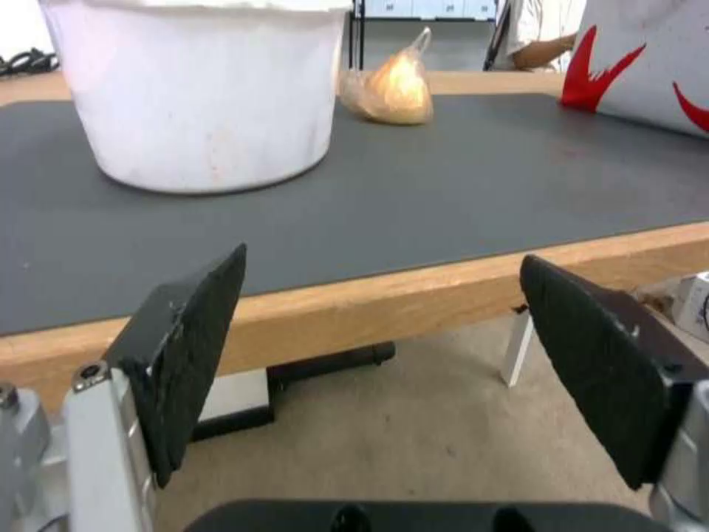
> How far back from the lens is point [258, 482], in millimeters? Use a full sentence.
From the lens, point [258, 482] is about 976 mm away.
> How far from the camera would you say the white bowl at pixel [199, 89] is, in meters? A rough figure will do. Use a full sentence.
The distance between the lens and the white bowl at pixel [199, 89] is 0.21 m.
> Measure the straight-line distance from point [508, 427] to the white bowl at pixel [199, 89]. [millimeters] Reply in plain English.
Straight-line distance, point [508, 427] to the white bowl at pixel [199, 89]: 1188 mm.
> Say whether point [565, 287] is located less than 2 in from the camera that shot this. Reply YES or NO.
NO
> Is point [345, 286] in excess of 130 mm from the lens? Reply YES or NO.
YES
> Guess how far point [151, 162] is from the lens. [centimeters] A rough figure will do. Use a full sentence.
The depth of point [151, 162] is 24 cm.
